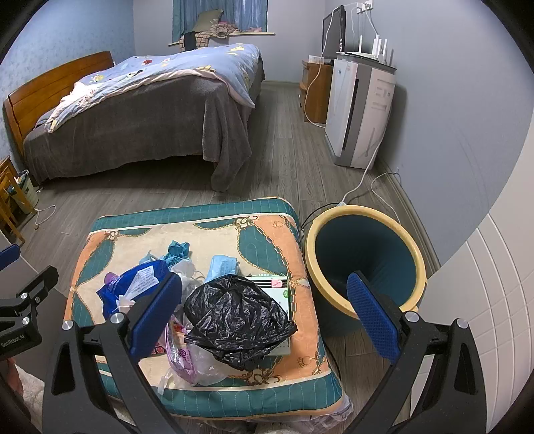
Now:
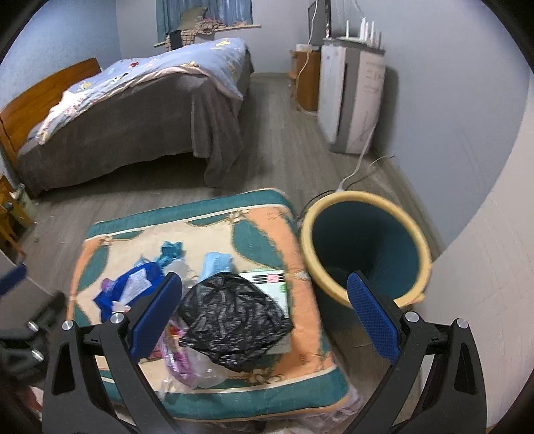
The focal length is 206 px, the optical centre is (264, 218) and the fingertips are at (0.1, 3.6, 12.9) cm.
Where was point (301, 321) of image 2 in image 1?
[301, 326]
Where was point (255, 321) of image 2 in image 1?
[259, 323]
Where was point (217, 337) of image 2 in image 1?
[222, 336]
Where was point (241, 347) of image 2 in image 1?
[245, 346]
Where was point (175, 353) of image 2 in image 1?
[179, 349]
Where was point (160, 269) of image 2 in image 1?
[167, 267]
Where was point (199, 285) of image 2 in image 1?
[206, 285]
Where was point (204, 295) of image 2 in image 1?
[210, 295]
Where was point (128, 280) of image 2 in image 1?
[136, 276]
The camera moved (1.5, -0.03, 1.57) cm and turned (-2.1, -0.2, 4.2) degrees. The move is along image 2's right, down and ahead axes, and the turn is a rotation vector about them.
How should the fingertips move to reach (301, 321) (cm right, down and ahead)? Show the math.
Same point in image 1: (301, 326)
Lens distortion: too large to triangulate
Depth ≈ 27.2 cm
Right of the camera ≈ 5.4 cm
Down from the camera ≈ 15.1 cm
From the fingertips = (right, down, depth) - fingertips = (5.4, 15.1, 27.2) - (0.1, 3.6, 12.9) = (5.3, 11.5, 14.3) cm
Would closing now pinch that exact spot? no
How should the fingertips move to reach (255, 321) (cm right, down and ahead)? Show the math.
Same point in image 1: (259, 323)
Lens distortion: too large to triangulate
Depth ≈ 22.4 cm
Right of the camera ≈ -1.1 cm
Down from the camera ≈ 12.3 cm
From the fingertips = (right, down, depth) - fingertips = (-1.1, 12.3, 22.4) - (0.1, 3.6, 12.9) = (-1.2, 8.7, 9.5) cm
Would closing now pinch that exact spot? no
